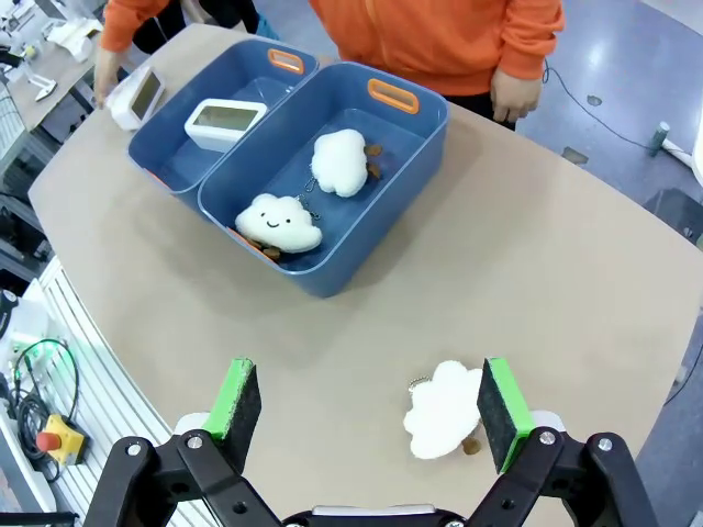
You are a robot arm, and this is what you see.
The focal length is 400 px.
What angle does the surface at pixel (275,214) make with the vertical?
around 75°

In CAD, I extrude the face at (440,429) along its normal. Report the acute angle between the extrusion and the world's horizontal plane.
around 80°

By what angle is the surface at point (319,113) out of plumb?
around 4°

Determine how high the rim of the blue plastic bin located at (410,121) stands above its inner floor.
around 87 mm

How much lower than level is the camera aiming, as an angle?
around 64°

